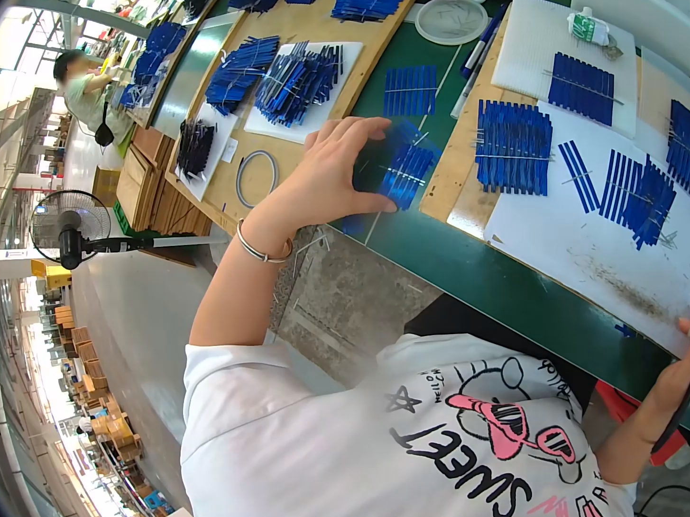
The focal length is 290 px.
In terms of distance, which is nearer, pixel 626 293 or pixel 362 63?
pixel 626 293

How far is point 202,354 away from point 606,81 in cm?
50.4

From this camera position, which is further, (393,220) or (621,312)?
(393,220)

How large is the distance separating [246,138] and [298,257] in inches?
36.74

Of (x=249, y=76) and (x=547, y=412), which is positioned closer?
(x=547, y=412)

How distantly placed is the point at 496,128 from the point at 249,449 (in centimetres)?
34.1

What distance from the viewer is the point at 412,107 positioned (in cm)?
29.7

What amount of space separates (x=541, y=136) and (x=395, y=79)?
18.7 cm

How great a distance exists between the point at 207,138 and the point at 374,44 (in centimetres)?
32.0

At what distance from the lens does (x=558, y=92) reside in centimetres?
18.7

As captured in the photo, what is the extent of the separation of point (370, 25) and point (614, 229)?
0.39 m

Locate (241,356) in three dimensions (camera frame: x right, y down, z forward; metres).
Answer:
(-0.106, 0.098, 0.271)

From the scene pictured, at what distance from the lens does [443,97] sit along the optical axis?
0.914ft

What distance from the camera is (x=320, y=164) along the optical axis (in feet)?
0.85

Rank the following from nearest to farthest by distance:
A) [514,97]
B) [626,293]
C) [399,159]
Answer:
[626,293]
[514,97]
[399,159]

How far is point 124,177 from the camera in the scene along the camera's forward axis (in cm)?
133.3

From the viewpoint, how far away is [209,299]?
28.6 cm

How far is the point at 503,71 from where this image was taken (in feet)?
0.70

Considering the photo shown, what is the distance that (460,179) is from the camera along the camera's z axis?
25.4cm

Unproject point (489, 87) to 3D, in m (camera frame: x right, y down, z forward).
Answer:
(0.141, -0.175, 0.231)

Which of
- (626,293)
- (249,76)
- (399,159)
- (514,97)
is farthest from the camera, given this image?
(249,76)

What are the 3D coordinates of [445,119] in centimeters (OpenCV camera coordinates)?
(10.6, -15.3, 27.9)

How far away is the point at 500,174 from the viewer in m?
0.23
